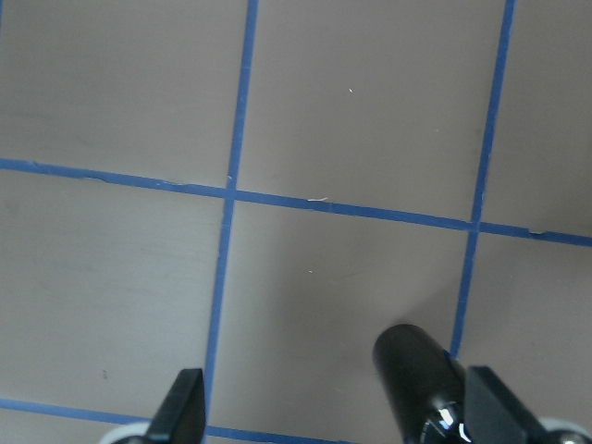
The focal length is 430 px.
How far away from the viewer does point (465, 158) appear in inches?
16.35

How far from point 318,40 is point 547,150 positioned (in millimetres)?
245

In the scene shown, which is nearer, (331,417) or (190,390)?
(190,390)

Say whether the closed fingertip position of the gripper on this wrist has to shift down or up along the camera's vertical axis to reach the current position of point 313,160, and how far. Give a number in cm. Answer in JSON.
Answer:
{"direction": "up", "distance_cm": 11.7}

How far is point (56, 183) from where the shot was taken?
0.41 m

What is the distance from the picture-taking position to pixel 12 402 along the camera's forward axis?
0.43 meters

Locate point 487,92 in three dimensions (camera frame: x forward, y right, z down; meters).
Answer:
(0.411, 0.181, -0.124)

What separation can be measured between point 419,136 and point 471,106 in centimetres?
5.7

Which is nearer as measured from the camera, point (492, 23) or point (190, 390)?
point (190, 390)

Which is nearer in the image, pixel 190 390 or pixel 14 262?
pixel 190 390

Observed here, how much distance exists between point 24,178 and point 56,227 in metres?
0.06

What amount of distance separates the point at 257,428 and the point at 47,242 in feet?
0.91

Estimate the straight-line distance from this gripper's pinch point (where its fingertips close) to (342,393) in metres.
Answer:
0.29

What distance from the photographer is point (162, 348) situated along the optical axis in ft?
1.40

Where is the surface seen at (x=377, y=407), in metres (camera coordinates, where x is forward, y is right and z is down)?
(0.432, 0.078, 0.188)

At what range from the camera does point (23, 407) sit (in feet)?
1.41

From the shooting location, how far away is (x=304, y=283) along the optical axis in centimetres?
42.2

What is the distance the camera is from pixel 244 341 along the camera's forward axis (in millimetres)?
426

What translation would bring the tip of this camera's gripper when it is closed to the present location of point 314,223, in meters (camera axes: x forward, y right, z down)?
(0.258, 0.003, -0.056)

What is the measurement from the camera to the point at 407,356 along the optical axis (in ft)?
1.14

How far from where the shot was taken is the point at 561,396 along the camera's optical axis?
0.43 metres

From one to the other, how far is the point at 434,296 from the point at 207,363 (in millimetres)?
235

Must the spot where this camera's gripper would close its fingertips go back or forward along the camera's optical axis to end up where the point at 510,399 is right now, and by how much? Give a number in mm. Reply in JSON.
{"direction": "back", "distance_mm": 39}

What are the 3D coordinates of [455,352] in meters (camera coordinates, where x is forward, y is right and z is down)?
(0.428, 0.155, 0.132)

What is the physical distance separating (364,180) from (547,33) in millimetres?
223
